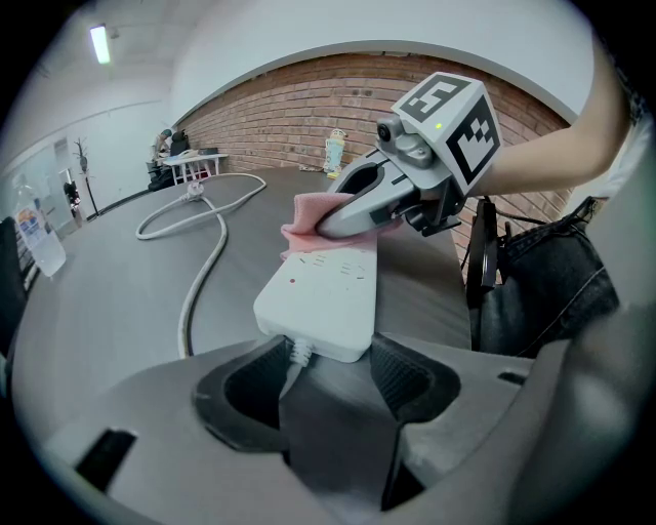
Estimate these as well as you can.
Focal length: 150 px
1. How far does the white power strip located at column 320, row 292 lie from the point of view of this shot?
Roughly 4.5 inches.
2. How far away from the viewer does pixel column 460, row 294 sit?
It's roughly 7.2 inches from the lens.
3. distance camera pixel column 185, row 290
That's 4.8 inches.
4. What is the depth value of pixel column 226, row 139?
About 49.9 inches.
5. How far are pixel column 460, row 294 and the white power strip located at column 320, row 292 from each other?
I get 8.3 inches.
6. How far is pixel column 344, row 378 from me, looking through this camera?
It's roughly 3.7 inches from the lens.
